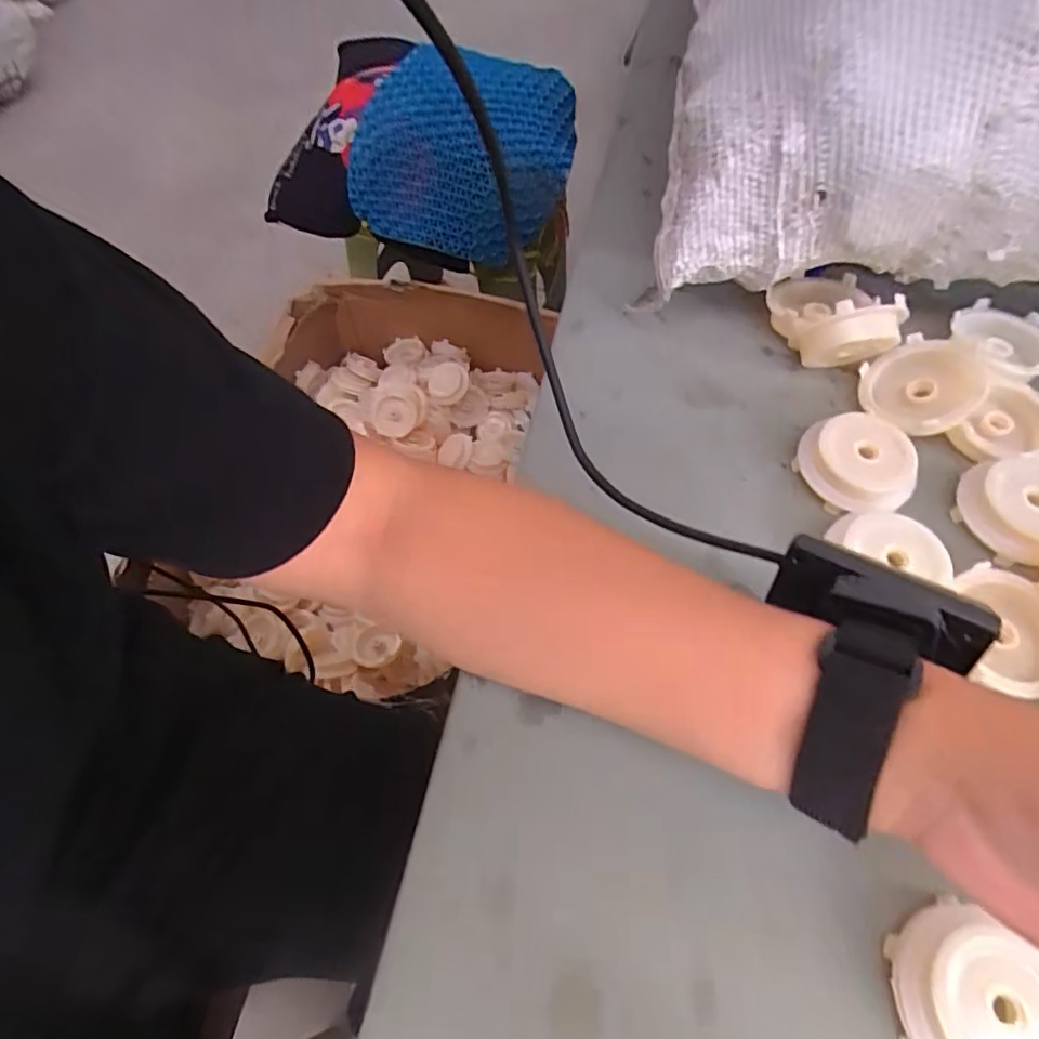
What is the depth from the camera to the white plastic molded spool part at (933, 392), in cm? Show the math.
Edges: (857, 385), (991, 385)
Real size across the line of sight ≈ 7.2 cm
Size in pixels = 991 - 857 = 134 px
Focal length ≈ 620 px
Depth = focal length · real size / size in pixels = 620 · 7.2 / 134 = 33.3 cm
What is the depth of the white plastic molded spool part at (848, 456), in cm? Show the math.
Edges: (792, 463), (918, 463)
Real size across the line of sight ≈ 6.6 cm
Size in pixels = 918 - 792 = 126 px
Depth = focal length · real size / size in pixels = 620 · 6.6 / 126 = 32.5 cm
